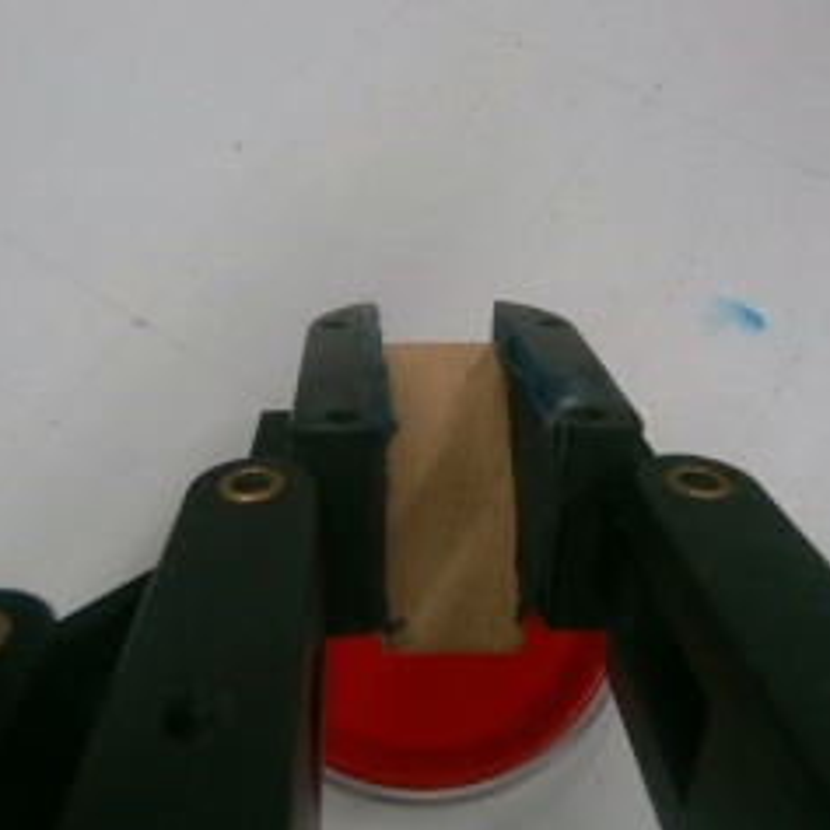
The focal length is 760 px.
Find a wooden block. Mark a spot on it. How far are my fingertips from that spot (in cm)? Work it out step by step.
Where the fingertips would meet: at (429, 387), depth ≈ 10.8 cm
Wooden block: at (450, 499), depth ≈ 9.6 cm
Forward = object depth − fingertip depth = 9.6 − 10.8 = -1.2 cm
Right of the fingertips ≈ 0.2 cm
Down from the fingertips ≈ 1.5 cm
Total distance = √(forward² + right² + down²) = √((-1.2)² + 0.2² + 1.5²) = 1.9 cm
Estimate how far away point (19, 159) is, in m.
0.195
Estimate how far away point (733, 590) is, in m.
0.063
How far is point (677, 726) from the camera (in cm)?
7.1
